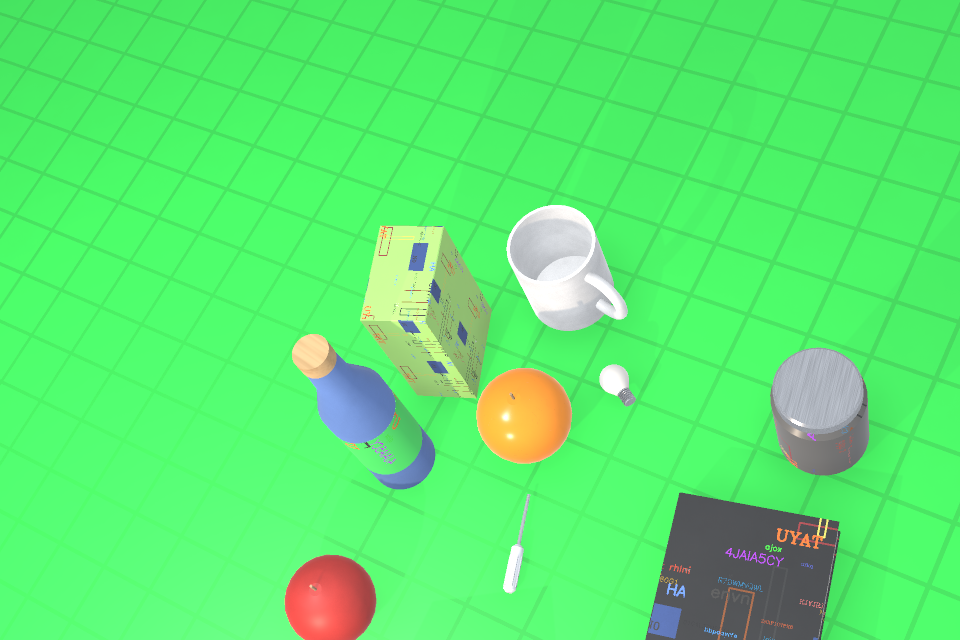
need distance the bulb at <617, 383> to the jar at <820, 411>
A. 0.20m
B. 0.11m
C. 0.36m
A
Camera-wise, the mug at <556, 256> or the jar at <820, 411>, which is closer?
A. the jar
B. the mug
A
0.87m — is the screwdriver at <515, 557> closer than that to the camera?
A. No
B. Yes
A
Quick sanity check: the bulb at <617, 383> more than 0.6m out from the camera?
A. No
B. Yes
B
